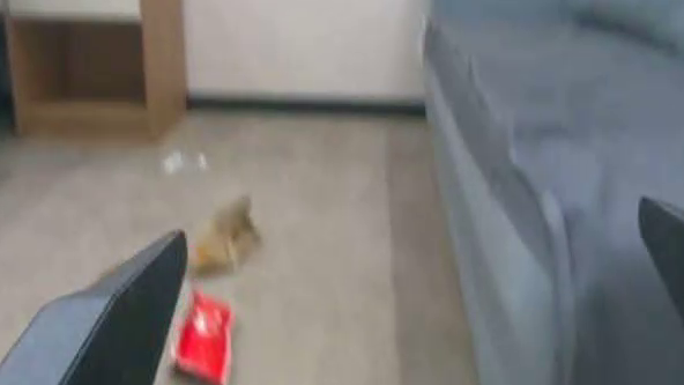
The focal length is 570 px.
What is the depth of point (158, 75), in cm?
169.4
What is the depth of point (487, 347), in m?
0.66
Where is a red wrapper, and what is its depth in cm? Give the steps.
Pixel: (202, 356)
Edges: (181, 333), (230, 346)
Apparent size = sqrt((230 - 181)^2 + (346 - 333)^2) = 51 px
Physical size ≈ 7.2 cm
Depth = focal length * physical size / apparent size = 570 * 7.2 / 51 = 80.5 cm
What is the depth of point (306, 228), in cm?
122.6
